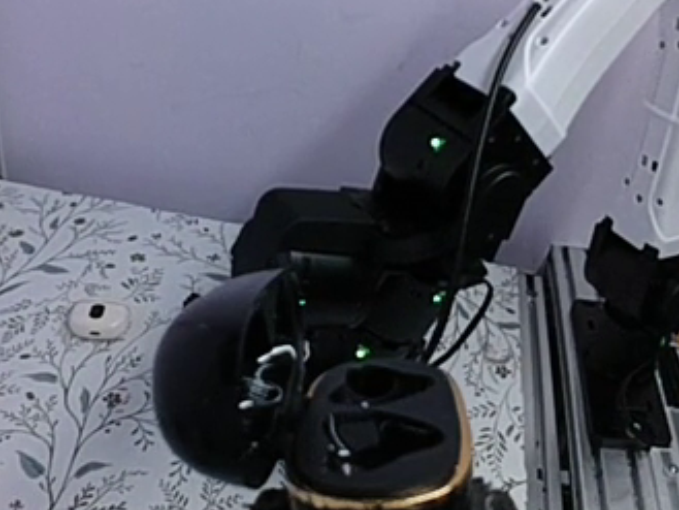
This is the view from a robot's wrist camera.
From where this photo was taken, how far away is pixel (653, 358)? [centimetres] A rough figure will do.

~56 centimetres.

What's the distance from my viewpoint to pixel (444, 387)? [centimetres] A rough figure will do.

~9 centimetres.

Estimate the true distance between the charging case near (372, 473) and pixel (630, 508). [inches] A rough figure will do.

~18 inches.

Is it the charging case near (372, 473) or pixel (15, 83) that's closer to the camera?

The charging case near (372, 473).

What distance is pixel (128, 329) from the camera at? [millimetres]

~610 millimetres.

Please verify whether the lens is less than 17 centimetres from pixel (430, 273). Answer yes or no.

No.

